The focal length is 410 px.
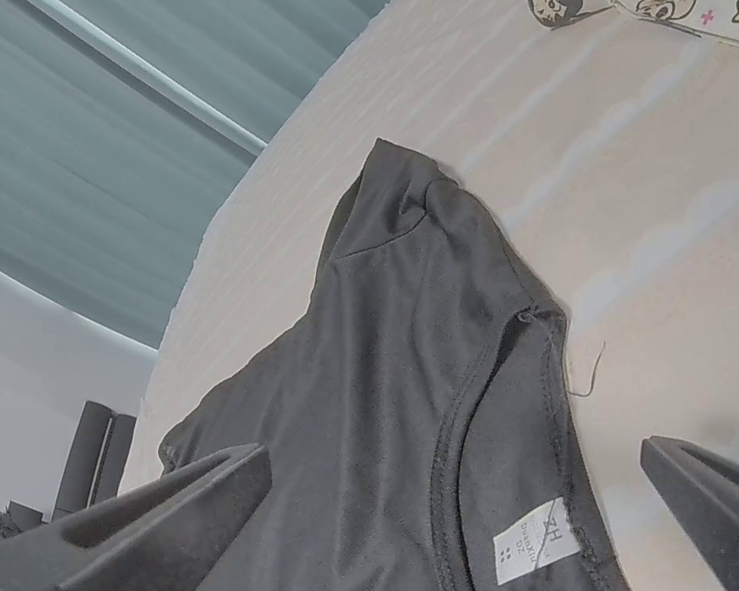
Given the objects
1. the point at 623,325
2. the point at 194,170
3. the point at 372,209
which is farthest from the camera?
the point at 194,170

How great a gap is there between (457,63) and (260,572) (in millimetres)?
462

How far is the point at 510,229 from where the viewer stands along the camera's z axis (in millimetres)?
206

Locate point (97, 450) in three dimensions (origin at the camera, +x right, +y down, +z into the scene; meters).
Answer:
(-1.432, 0.820, 1.926)

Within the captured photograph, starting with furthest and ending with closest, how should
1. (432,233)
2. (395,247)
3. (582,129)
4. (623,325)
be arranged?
(395,247), (432,233), (582,129), (623,325)

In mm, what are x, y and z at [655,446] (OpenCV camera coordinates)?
(64, 37, 78)

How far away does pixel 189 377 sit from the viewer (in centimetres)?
66.0

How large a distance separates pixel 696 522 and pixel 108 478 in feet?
8.139

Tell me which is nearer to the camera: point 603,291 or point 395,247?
point 603,291

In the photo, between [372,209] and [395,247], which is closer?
[395,247]

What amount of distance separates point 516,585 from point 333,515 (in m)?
0.121

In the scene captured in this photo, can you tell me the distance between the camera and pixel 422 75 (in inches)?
16.59

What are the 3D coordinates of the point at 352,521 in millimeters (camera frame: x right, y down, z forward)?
(-12, 118, 204)

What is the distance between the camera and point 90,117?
1.434 m

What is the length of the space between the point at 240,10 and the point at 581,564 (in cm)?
160.1

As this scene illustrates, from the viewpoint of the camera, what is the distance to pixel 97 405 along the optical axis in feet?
6.750

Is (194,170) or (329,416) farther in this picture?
(194,170)

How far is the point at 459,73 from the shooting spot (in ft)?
1.130

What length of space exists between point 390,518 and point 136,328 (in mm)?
2590

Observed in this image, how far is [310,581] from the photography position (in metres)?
0.212

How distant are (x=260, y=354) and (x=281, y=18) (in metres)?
1.306

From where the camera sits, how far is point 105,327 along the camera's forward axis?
2.336 meters

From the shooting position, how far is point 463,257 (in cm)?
21.8
